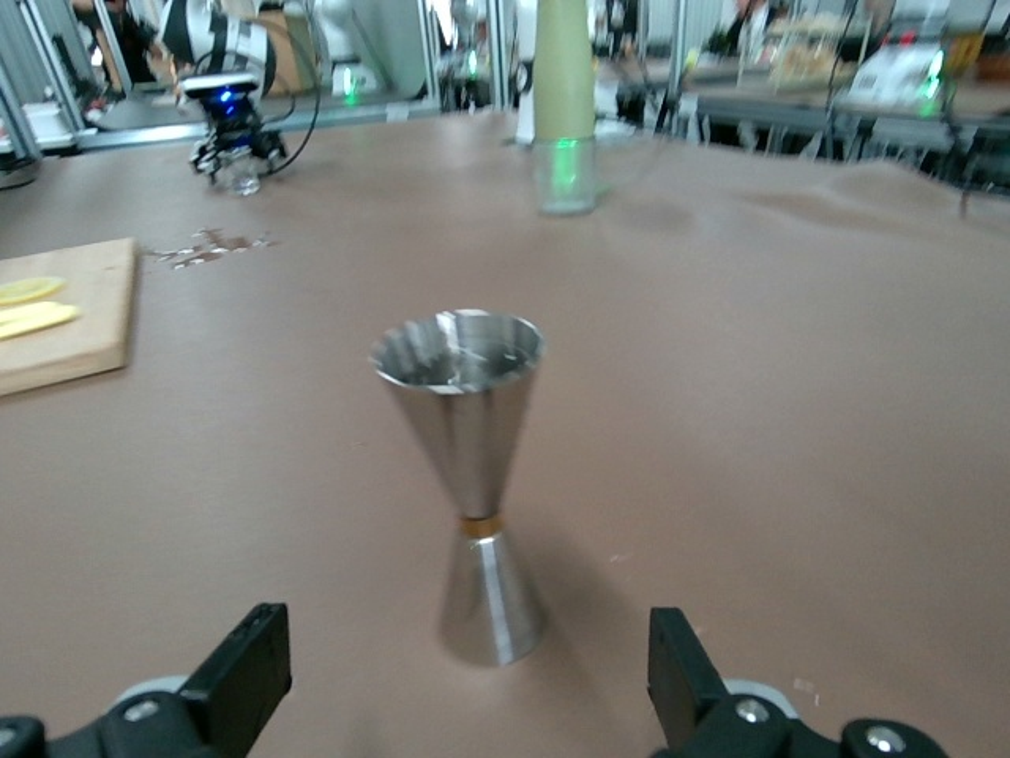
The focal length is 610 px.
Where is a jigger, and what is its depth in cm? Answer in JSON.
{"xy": [458, 370], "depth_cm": 19.5}
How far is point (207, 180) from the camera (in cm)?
108.6
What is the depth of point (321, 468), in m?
0.32
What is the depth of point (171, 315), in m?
0.52
